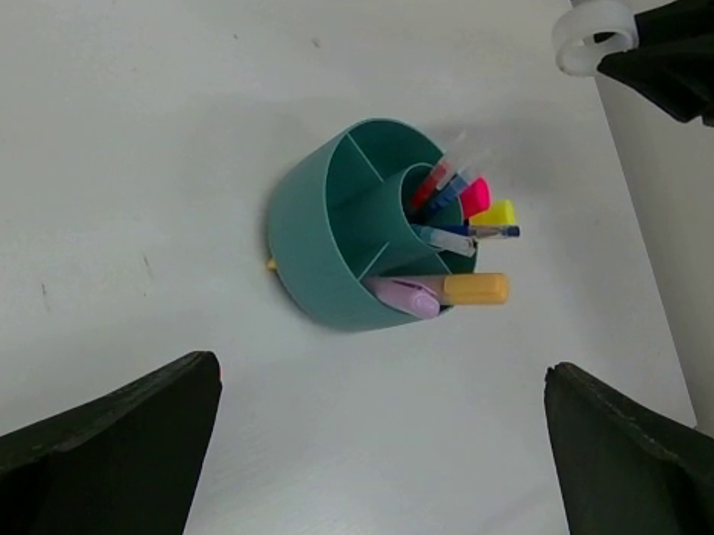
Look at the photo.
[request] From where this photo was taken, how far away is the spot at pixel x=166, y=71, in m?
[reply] Looks like 0.452 m.
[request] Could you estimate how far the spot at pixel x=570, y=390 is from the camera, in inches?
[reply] 4.8 in, roughly.
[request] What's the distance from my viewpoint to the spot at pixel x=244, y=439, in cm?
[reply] It's roughly 41.8 cm from the lens.
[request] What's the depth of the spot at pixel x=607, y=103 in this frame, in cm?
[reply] Its depth is about 93.9 cm.
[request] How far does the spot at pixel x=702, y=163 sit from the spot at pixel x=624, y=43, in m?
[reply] Around 0.580 m, point to point.
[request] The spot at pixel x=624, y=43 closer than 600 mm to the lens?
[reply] Yes.
